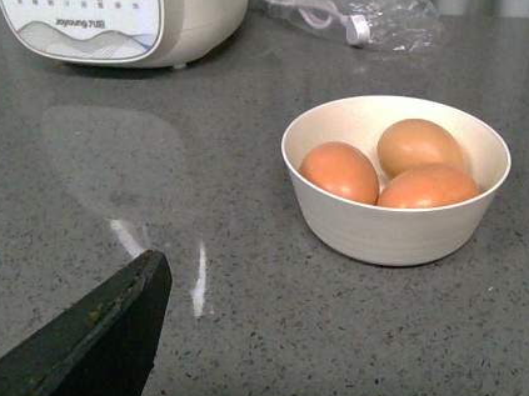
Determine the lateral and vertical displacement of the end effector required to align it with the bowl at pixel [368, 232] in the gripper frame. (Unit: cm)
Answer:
1.2 to the right; 7.7 down
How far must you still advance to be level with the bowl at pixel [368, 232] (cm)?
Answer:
10.6
